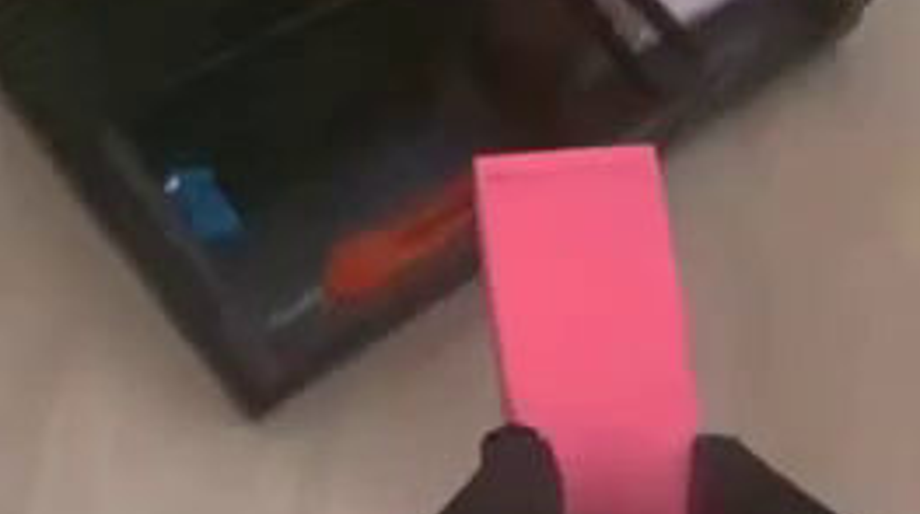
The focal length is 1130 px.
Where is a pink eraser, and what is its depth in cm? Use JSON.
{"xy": [575, 222], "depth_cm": 11.5}
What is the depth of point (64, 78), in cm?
21.6
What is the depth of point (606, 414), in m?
0.108
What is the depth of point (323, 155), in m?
0.236
